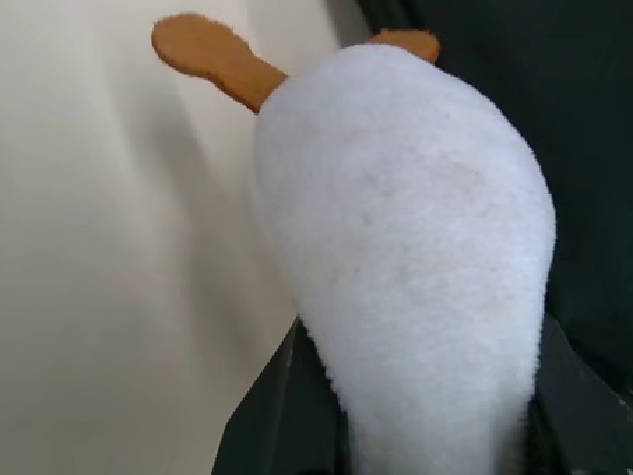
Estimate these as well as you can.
Measured from the camera, the spot at pixel (x=345, y=330) is six centimetres away.
Between the spot at pixel (x=158, y=229) and the spot at pixel (x=523, y=242), the more distant from the lens is the spot at pixel (x=158, y=229).
The segment joining the spot at pixel (x=123, y=234) and the spot at pixel (x=175, y=176) has a length of two centimetres.
